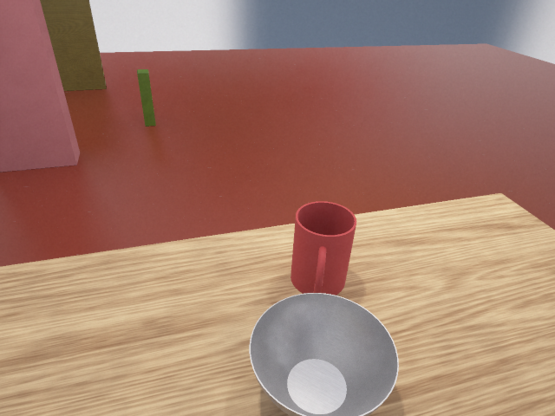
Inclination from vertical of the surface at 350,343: 37 deg
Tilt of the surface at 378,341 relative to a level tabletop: 67 deg
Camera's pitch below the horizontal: 34 deg
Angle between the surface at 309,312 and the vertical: 27 deg
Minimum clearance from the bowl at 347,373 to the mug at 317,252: 3 centimeters
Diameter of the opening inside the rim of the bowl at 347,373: 15 centimeters
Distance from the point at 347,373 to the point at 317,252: 15 centimeters
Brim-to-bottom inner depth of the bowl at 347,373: 7 centimeters
